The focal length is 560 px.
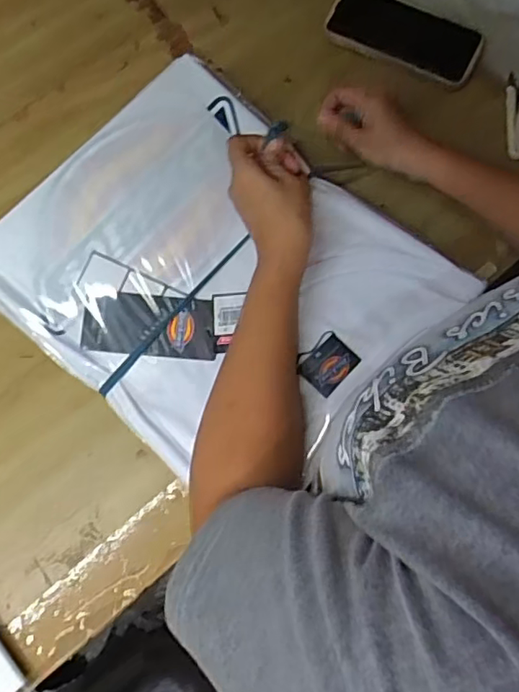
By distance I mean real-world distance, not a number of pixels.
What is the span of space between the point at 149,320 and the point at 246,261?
9.2 cm

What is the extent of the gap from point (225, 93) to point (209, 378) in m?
0.244

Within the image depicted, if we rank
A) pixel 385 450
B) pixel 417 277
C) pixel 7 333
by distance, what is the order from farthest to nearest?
pixel 7 333, pixel 417 277, pixel 385 450

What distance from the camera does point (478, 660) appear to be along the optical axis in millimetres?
145

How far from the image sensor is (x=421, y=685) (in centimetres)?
14.8

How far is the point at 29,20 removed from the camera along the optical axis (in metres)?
0.590

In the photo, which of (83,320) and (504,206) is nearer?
(83,320)

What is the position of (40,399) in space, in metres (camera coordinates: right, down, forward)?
(-0.188, 0.046, 0.485)

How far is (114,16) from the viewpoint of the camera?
590 millimetres

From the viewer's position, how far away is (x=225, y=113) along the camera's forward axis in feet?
1.564

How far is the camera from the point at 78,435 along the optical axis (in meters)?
0.478

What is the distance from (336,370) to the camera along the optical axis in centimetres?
42.1

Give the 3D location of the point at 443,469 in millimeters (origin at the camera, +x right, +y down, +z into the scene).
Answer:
(68, 46, 209)

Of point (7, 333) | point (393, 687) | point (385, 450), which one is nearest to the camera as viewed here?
point (393, 687)

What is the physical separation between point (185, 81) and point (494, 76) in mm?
329

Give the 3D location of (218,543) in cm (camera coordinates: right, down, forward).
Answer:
(-2.1, 10.1, 29.2)

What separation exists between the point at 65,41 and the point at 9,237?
0.875 ft

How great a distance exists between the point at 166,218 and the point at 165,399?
5.86 inches

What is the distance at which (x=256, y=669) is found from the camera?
0.749 ft

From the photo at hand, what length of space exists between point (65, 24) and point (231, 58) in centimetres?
17.9

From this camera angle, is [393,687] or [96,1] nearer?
[393,687]

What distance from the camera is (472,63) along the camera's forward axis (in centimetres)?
58.1

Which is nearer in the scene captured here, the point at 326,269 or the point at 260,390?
the point at 260,390
